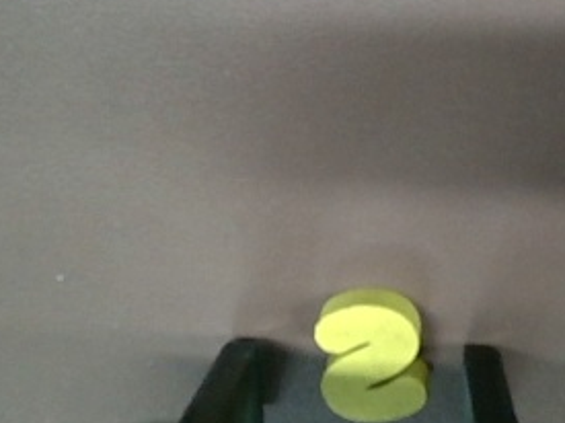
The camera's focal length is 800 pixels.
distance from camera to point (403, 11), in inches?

Around 5.3 inches.

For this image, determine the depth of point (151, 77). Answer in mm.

Around 149 millimetres.

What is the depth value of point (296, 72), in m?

Around 0.143 metres.

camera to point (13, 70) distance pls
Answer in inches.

Around 6.1 inches.

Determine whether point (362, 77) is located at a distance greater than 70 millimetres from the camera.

Yes.

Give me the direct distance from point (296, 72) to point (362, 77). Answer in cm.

Around 1.2 centimetres.

